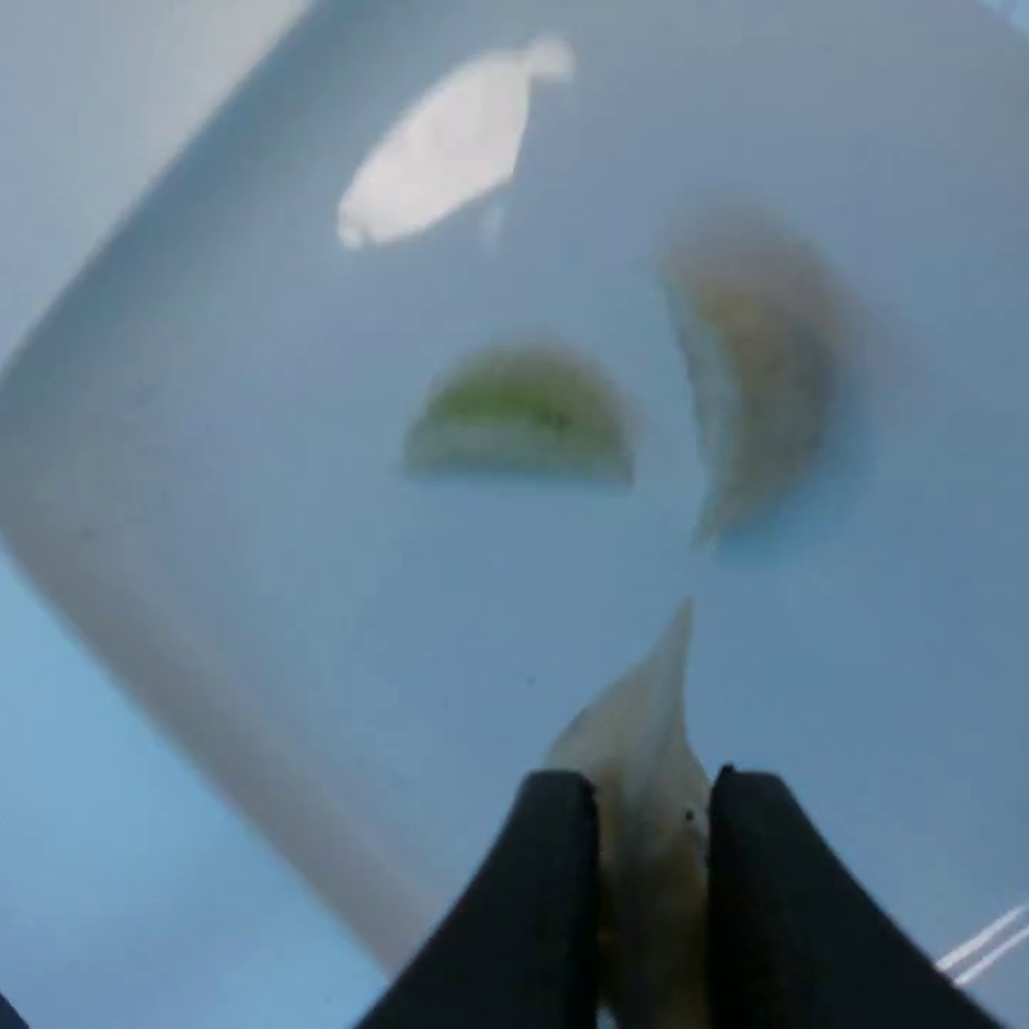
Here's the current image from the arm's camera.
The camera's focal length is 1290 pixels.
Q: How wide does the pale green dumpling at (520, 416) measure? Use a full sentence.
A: Side to side, the width of the pale green dumpling at (520, 416) is about 2.7 cm.
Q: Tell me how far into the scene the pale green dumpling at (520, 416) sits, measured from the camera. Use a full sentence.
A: Relative to the camera, the pale green dumpling at (520, 416) sits at a depth of 27.4 cm.
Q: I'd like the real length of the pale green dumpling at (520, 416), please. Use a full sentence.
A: At its longest, the pale green dumpling at (520, 416) measures roughly 4.2 cm.
